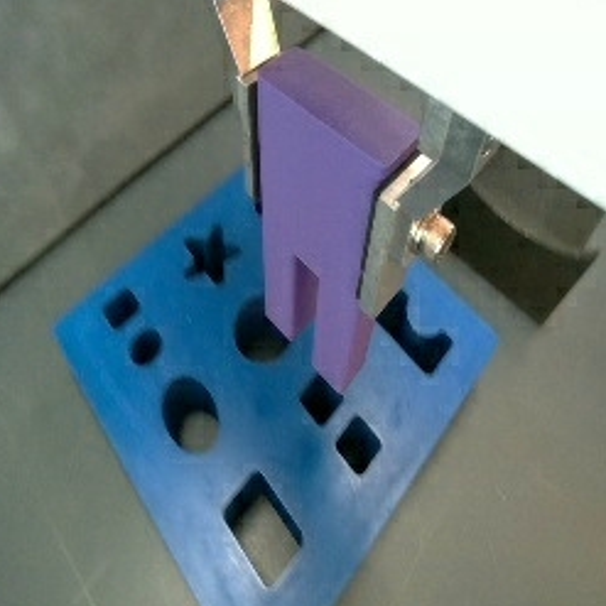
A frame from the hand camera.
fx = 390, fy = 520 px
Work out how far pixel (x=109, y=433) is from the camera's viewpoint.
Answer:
239 mm
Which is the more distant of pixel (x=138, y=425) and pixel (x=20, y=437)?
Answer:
pixel (x=20, y=437)
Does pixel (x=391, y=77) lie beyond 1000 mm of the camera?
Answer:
no
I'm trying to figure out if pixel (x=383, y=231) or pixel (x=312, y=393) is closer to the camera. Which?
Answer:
pixel (x=383, y=231)
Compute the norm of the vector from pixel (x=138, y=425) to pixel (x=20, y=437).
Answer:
120 mm
